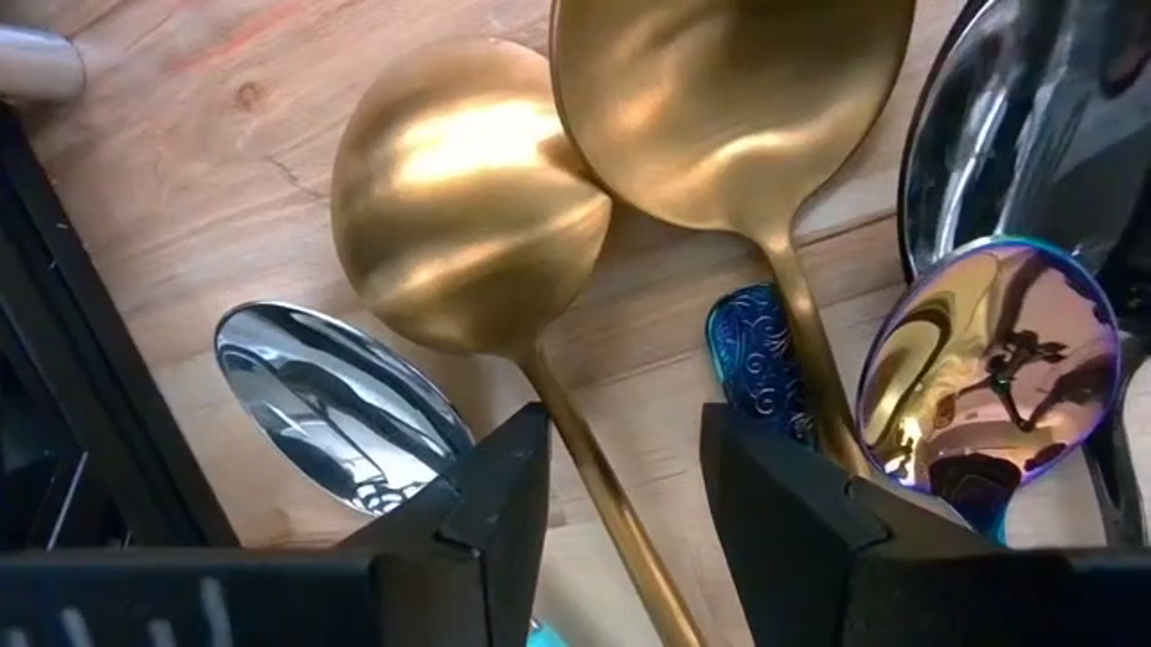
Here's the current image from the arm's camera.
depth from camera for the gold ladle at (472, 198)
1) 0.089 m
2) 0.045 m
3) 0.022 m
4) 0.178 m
1)
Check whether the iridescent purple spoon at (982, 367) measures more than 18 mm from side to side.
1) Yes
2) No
1)
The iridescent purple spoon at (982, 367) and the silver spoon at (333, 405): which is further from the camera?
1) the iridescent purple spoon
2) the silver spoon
2)
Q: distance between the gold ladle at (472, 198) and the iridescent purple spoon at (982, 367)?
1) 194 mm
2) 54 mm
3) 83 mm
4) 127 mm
3)
